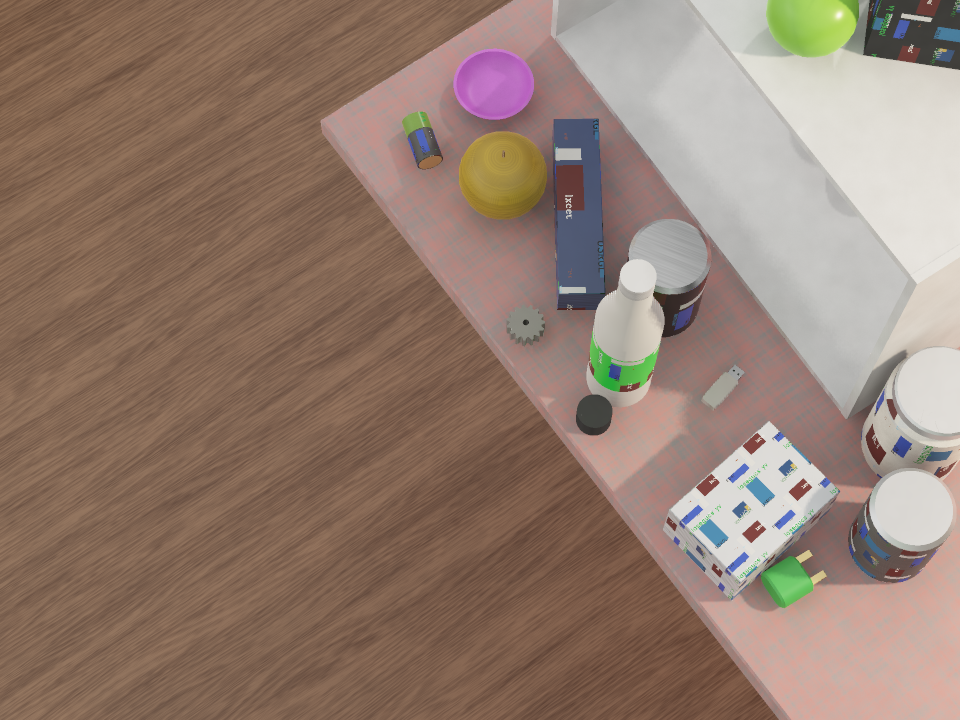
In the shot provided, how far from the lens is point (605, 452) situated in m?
1.811

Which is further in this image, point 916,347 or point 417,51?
point 417,51

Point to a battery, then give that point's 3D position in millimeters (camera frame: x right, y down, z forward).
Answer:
(422, 140), at (-55, -210, 1899)

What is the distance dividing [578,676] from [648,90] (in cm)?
92.0

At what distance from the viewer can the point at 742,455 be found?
1.744m

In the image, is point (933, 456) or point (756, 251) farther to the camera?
point (756, 251)

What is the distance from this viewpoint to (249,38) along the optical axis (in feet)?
9.549

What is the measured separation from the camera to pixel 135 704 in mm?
2550

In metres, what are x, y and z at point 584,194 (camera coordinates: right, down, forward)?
(0.098, -0.156, 1.864)

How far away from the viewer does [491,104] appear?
1938 mm

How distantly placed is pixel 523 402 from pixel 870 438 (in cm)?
97.6

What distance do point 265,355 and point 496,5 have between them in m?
0.643

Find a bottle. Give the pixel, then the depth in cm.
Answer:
(626, 337), 168.6 cm

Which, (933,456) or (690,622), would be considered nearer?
(933,456)

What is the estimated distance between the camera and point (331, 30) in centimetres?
291.6

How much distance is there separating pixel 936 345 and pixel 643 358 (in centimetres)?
27.5

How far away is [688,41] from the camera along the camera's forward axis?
1960 mm

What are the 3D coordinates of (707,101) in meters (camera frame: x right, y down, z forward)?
(0.222, -0.252, 1.935)

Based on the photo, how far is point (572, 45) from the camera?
6.422 feet
